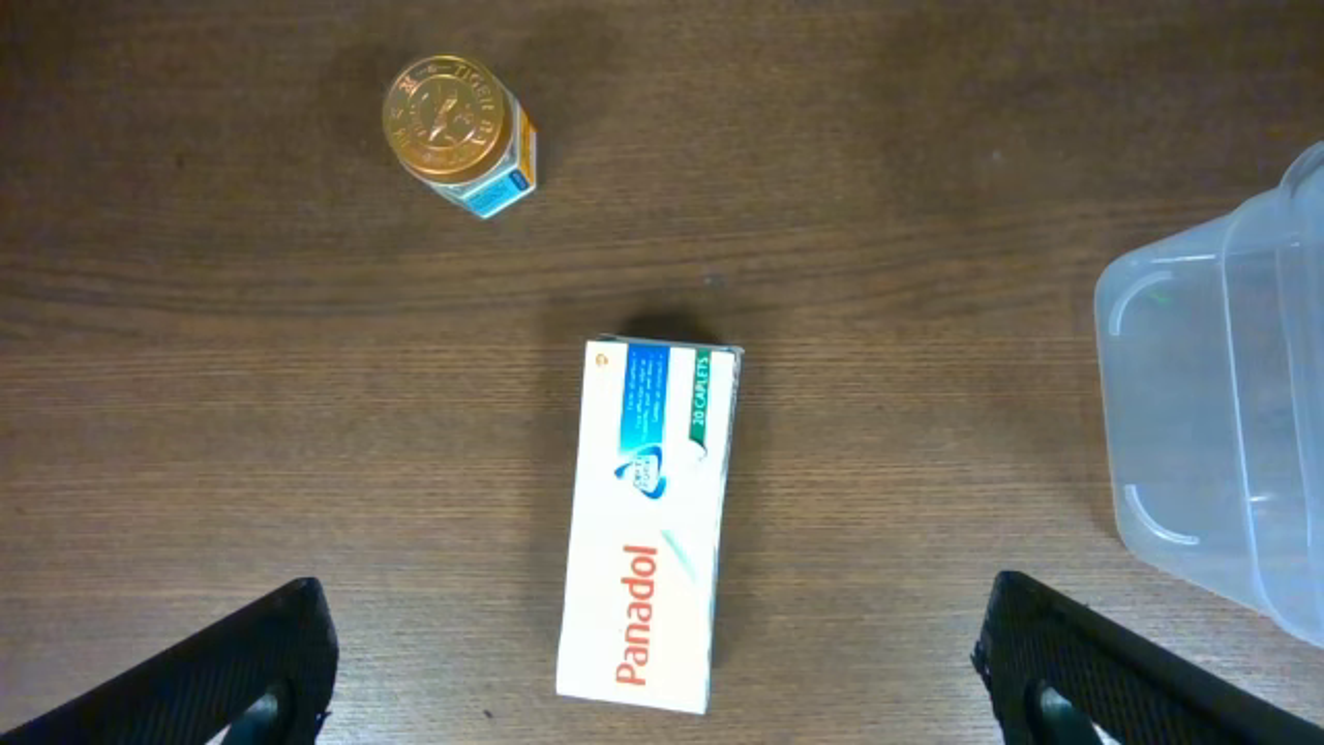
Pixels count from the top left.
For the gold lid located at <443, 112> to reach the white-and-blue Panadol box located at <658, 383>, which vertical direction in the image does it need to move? down
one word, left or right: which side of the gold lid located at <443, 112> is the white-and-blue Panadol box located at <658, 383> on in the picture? right
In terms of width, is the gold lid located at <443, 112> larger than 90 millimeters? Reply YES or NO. NO
